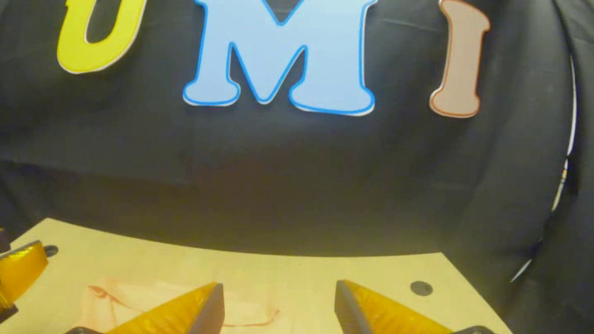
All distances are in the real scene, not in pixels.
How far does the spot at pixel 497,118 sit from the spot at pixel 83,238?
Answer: 103.0 centimeters
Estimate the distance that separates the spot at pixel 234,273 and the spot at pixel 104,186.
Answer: 35.7 centimeters
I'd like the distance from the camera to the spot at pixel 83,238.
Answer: 45.3 centimeters
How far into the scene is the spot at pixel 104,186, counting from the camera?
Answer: 47.0 centimeters
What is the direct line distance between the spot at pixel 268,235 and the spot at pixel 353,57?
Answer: 43.0 centimeters
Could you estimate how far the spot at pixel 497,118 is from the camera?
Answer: 48.4 centimeters
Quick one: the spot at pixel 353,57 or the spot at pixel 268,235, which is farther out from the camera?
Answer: the spot at pixel 268,235
